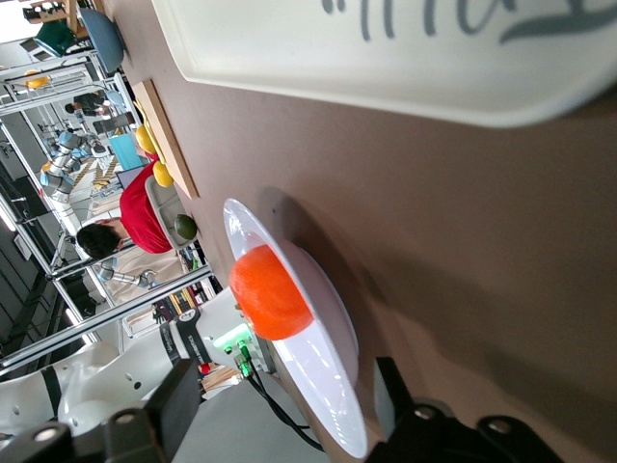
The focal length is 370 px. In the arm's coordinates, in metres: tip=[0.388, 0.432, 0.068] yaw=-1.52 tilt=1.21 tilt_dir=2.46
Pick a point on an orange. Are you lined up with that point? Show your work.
Orange: at (268, 298)
Where the gripper would land if lowered straight down: (403, 302)
Gap right in the picture ≈ -0.067 m
Gap up in the picture ≈ -0.058 m
Picture right, in the arm's axes = (cos(yaw), sin(yaw)) = (cos(-1.52), sin(-1.52)) = (0.051, -0.999)
Picture up, in the arm's axes = (-sin(yaw), cos(yaw)) = (0.999, 0.051)
Move = gap right · picture right + gap up · picture up = -0.067 · (0.051, -0.999) + (-0.058) · (0.999, 0.051) = (-0.061, 0.064) m
New position = tip + move = (0.388, 0.432) + (-0.061, 0.064) = (0.327, 0.496) m
Length of the move = √((-0.061)² + 0.064²) = 0.088 m
Lined up (within 0.02 m)? 0.088 ≥ 0.02, so no
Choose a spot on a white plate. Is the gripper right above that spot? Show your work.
White plate: at (320, 356)
Where the gripper would land if lowered straight down: (403, 302)
Gap right in the picture ≈ -0.049 m
Gap up in the picture ≈ -0.164 m
Picture right, in the arm's axes = (cos(yaw), sin(yaw)) = (cos(-1.52), sin(-1.52)) = (0.051, -0.999)
Picture up, in the arm's axes = (-sin(yaw), cos(yaw)) = (0.999, 0.051)
Move = gap right · picture right + gap up · picture up = -0.049 · (0.051, -0.999) + (-0.164) · (0.999, 0.051) = (-0.166, 0.041) m
New position = tip + move = (0.388, 0.432) + (-0.166, 0.041) = (0.222, 0.473) m
Length of the move = √((-0.166)² + 0.041²) = 0.171 m
Lined up (within 0.02 m)? 0.171 ≥ 0.02, so no
